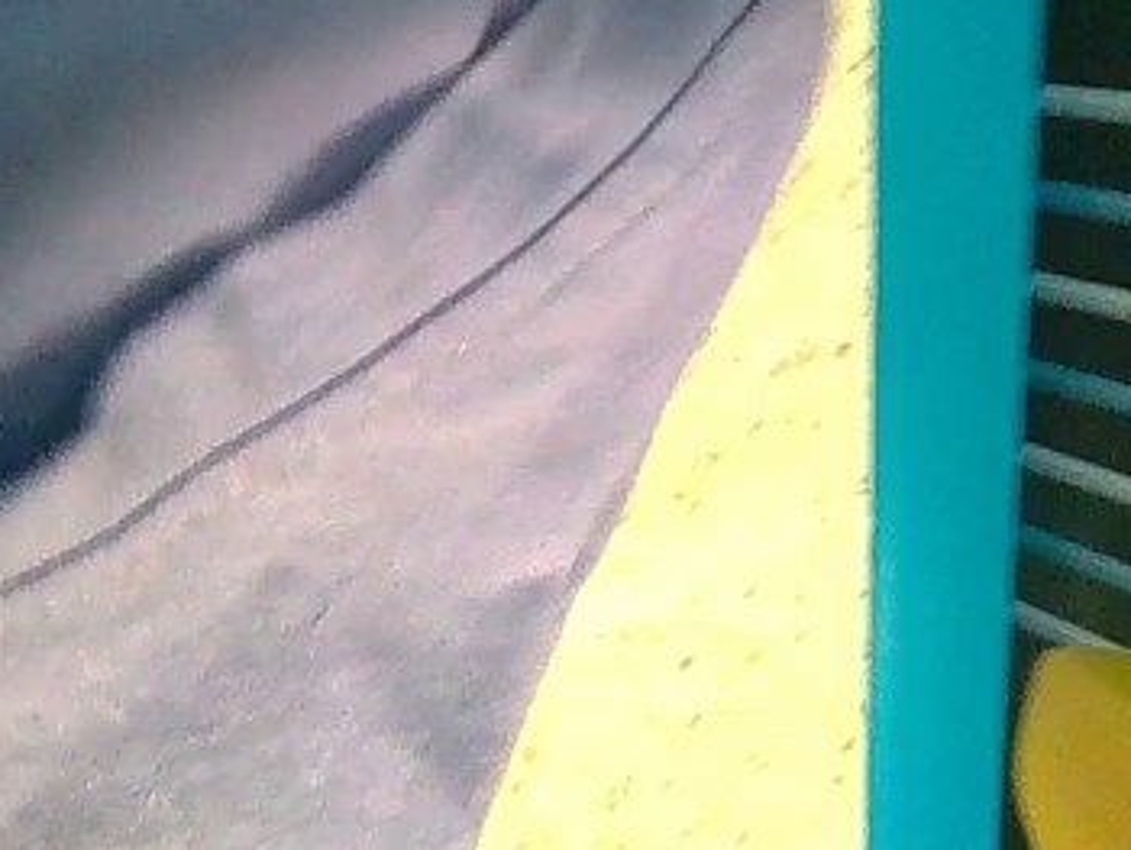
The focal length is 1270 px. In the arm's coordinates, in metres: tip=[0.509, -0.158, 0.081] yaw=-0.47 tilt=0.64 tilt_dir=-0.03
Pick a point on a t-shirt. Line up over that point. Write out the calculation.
T-shirt: at (153, 289)
Where the gripper would land: (176, 468)
Gap right in the image ~ -0.001 m
Gap up in the image ~ 0.021 m
Image right, in the arm's axes = (cos(yaw), sin(yaw)) = (cos(-0.47), sin(-0.47)) = (0.892, -0.453)
Image up, in the arm's axes = (-sin(yaw), cos(yaw)) = (0.453, 0.892)
Move = gap right * image right + gap up * image up = -0.001 * (0.892, -0.453) + 0.021 * (0.453, 0.892) = (0.009, 0.019) m
Target = tip + move = (0.509, -0.158) + (0.009, 0.019) = (0.518, -0.139) m
Distance to move = sqrt(0.009**2 + 0.019**2) = 0.021 m
Lined up before moving (within 0.02 m)? 0.021 >= 0.02, so no
